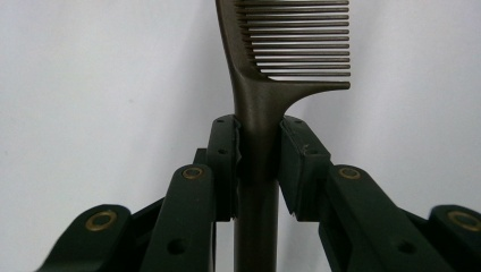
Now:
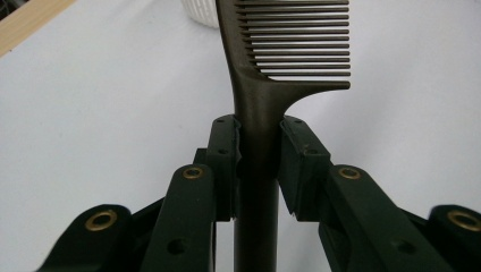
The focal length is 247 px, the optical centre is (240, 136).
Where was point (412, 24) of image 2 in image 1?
out of view
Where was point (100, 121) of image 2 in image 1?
[40, 125]
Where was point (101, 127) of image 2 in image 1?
[45, 131]
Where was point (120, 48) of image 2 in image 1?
[20, 27]
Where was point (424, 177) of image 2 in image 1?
[409, 72]
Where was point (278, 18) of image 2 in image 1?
moved
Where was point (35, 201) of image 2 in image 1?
[14, 229]
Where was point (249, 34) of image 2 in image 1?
moved
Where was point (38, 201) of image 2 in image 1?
[17, 229]
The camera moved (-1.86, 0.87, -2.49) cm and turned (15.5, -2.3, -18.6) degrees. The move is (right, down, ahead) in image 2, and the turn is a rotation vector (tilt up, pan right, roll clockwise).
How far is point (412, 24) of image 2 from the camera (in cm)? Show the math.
Same point in image 1: out of view, so can't triangulate
Depth ≈ 24.0 cm
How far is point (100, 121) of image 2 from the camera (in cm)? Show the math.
Same point in image 1: (40, 125)
Lens distortion: small
Corrected for the turn = (40, 125) rotated by (-15.5, 2.3, 18.6) degrees = (60, 131)
Disparity in x = 60 − 100 = -40 px
Pixels from centre = 60 − 240 = -180 px
Depth = (focal length × move right − pixels from centre × move ahead) ÷ disparity = (247 × (-1.86) − (-180) × (-2.49)) ÷ (-40) = (-459.42 − 448.2) ÷ (-40) = -907.62 ÷ (-40) = 22.7 cm
